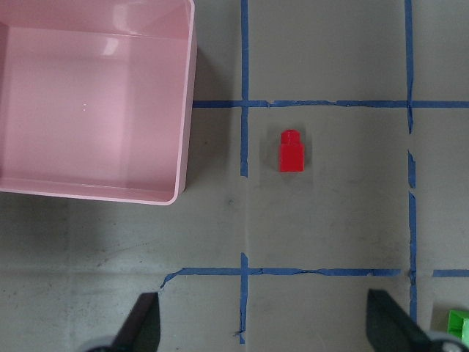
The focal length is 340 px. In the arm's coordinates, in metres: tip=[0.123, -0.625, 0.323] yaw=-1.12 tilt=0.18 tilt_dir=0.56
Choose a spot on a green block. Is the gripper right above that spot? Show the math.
Green block: at (458, 323)
Spot straight below the gripper: (250, 236)
Gap right in the picture ≈ 0.286 m
Gap up in the picture ≈ -0.124 m
Picture right, in the arm's axes = (cos(yaw), sin(yaw)) = (cos(-1.12), sin(-1.12)) = (0.436, -0.900)
Picture up, in the arm's axes = (-sin(yaw), cos(yaw)) = (0.900, 0.436)
Move = gap right × picture right + gap up × picture up = 0.286 × (0.436, -0.900) + (-0.124) × (0.900, 0.436) = (0.013, -0.311) m
New position = tip + move = (0.123, -0.625) + (0.013, -0.311) = (0.136, -0.936) m
Length of the move = √(0.013² + (-0.311)²) = 0.311 m
Lined up (within 0.02 m)? 0.311 ≥ 0.02, so no
